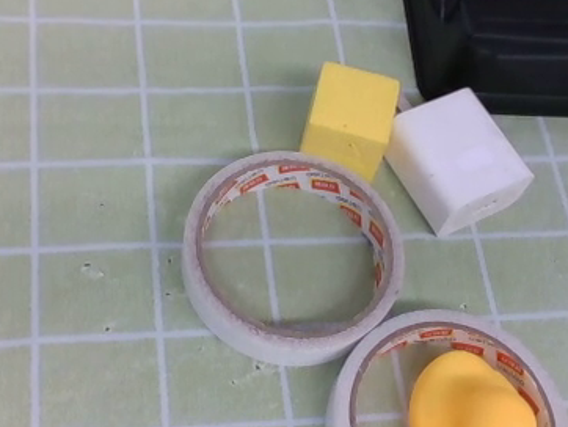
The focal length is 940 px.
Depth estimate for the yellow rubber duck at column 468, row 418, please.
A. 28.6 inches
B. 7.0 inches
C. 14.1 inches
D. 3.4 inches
C.
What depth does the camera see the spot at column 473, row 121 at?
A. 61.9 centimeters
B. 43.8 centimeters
B.
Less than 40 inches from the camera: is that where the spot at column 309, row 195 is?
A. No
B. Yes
B.
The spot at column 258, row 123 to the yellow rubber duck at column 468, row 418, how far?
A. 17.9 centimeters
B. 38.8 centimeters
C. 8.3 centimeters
A.
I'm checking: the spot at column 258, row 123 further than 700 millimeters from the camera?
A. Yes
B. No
B.
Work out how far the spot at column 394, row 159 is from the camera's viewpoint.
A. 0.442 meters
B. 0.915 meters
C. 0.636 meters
A.
